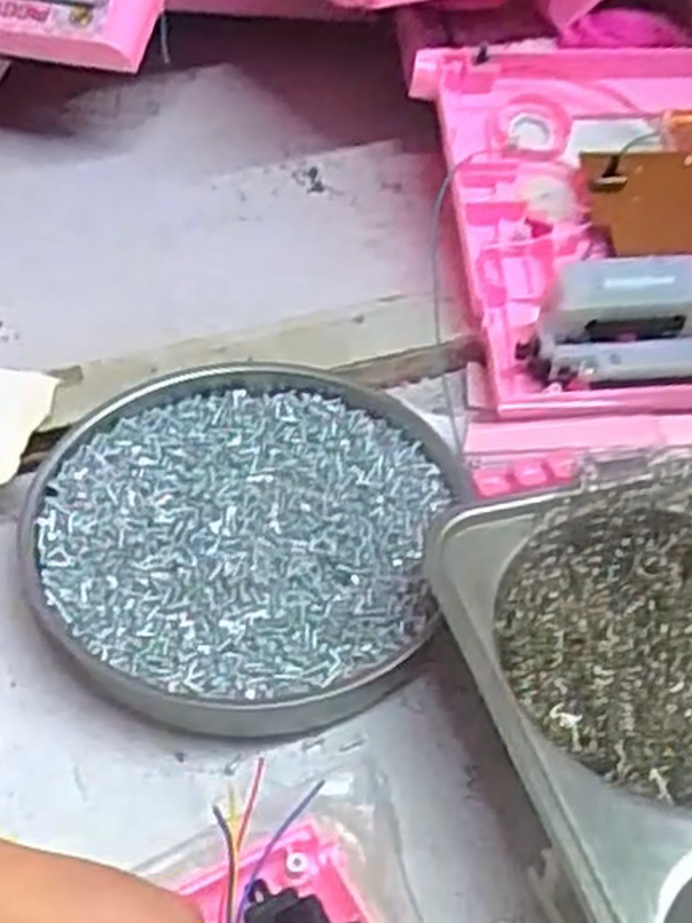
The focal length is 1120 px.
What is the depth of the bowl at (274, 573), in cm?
35.4
